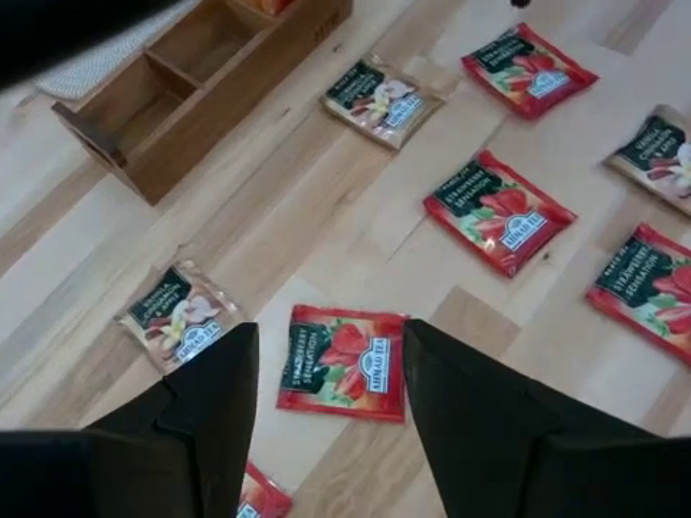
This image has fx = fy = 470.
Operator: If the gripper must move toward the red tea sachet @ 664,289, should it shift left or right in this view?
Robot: right
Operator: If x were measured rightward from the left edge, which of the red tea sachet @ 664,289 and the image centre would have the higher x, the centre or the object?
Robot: the object
